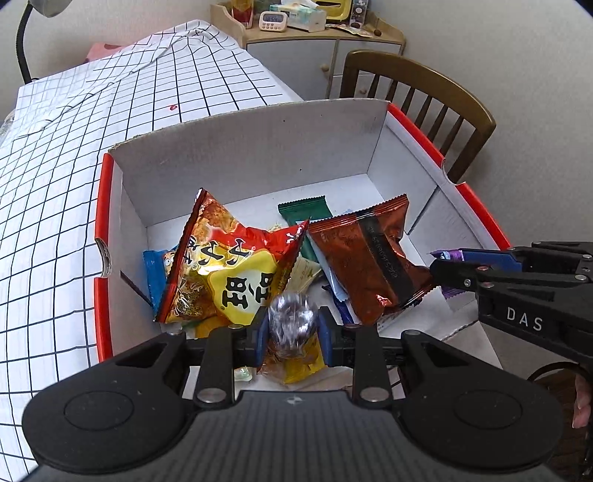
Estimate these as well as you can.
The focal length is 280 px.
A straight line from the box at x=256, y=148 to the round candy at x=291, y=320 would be 180 mm long.
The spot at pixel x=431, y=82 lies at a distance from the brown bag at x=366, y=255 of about 679 mm.
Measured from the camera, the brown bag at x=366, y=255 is 197 mm away.
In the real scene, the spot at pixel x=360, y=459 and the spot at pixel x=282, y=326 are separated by 96 mm, point to point.
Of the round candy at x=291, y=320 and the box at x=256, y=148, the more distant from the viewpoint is the box.
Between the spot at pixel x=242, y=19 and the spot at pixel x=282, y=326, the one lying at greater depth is the spot at pixel x=242, y=19.
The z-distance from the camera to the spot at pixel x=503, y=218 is 708 mm.
